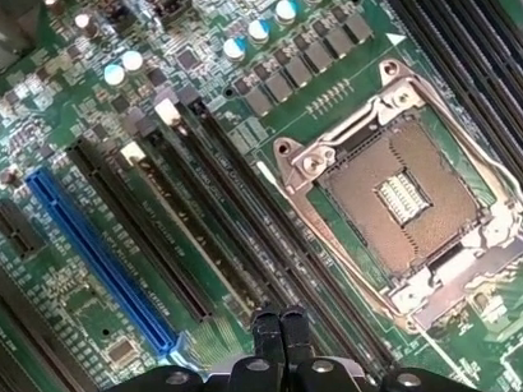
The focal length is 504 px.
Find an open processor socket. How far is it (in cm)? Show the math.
Position in the image: (408, 193)
Edges: (344, 120), (474, 281)
Apparent size = sqrt((474 - 344)**2 + (281 - 120)**2) = 207 px
True size ~ 8.5 cm
Depth = focal length * true size / apparent size = 504 * 8.5 / 207 = 20.7 cm
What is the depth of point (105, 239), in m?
0.210
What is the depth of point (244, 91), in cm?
20.9
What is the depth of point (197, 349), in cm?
21.3
